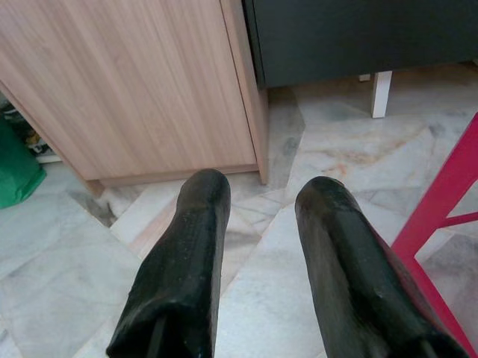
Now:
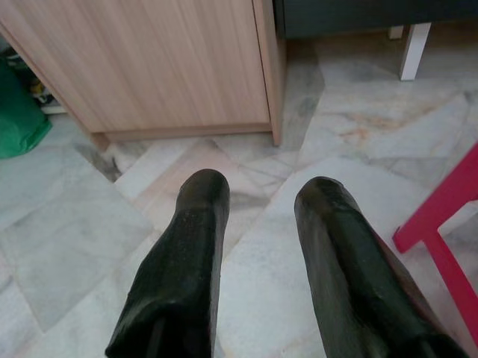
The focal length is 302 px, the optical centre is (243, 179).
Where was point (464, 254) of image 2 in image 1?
[444, 277]
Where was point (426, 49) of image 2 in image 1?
[391, 89]
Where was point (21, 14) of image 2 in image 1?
[26, 80]
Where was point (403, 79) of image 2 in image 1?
[375, 117]
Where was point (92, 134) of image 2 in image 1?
[87, 182]
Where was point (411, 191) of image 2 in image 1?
[390, 220]
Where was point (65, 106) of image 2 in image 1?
[61, 156]
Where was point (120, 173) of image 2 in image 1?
[115, 218]
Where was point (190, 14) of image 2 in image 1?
[179, 74]
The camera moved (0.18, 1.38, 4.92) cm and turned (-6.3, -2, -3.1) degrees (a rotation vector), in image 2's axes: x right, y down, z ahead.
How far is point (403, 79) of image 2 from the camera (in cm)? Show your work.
In image 1: (375, 117)
Lens distortion: small
With the camera's turn undone = (375, 117) rotated by (6.3, 2, 3.1) degrees = (396, 88)
Parallax in y = 88 - 79 = 9 px, too small to triangulate
Depth: about 90.7 cm
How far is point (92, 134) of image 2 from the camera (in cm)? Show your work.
In image 1: (87, 182)
Lens distortion: small
With the camera's turn undone = (87, 182) rotated by (6.3, 2, 3.1) degrees = (100, 141)
Parallax in x = 100 - 92 = 8 px, too small to triangulate
Depth: about 90.0 cm
